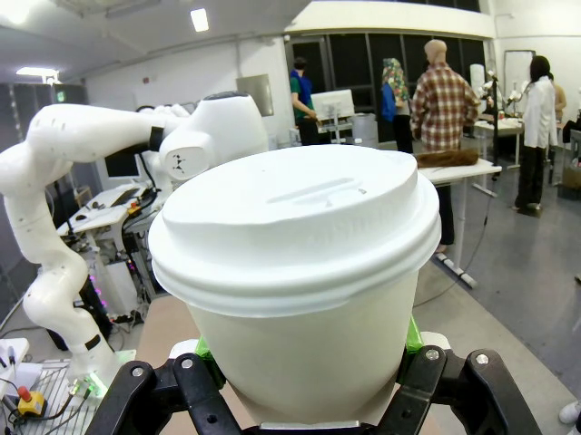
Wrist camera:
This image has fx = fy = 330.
| the surface at <560, 297> depth estimate | 1.76 m. |
| the surface at <327, 70> or the surface at <251, 138> in front | The surface at <251, 138>. |
| the surface at <259, 78> → the surface at <189, 81> length | 1.31 m. |
